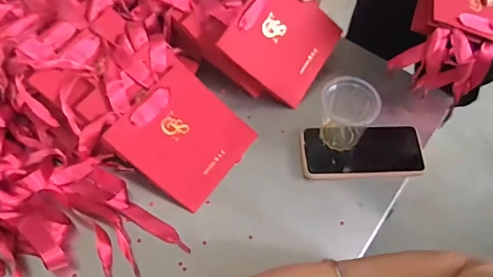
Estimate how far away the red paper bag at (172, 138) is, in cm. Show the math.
Endpoints: (117, 120), (205, 202)
Actual span ≈ 15.2 cm
Span in pixels = √((205 - 117)² + (202 - 120)²) = 120 px
Focal length ≈ 420 px
Distance = focal length · actual span / span in pixels = 420 · 15.2 / 120 = 53.2 cm
